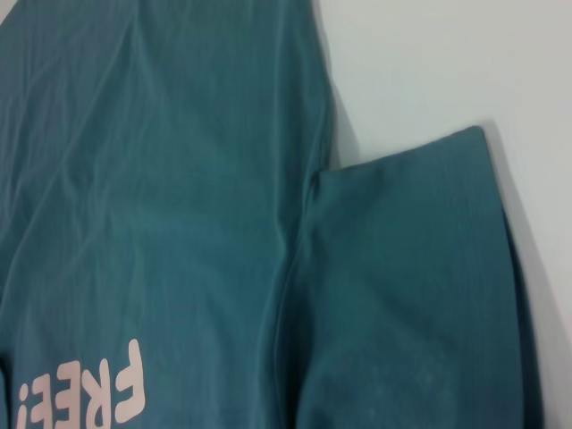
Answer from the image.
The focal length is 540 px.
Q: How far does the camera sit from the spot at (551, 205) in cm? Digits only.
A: 20.3
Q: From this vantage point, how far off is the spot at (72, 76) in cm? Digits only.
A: 49.7
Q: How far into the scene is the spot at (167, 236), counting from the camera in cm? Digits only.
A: 34.9
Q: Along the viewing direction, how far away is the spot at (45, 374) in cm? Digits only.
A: 41.9
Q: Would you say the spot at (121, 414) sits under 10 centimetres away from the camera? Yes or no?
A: No.
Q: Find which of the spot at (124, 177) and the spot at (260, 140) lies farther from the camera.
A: spot at (124, 177)
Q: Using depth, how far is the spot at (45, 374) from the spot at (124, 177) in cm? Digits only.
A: 16.4
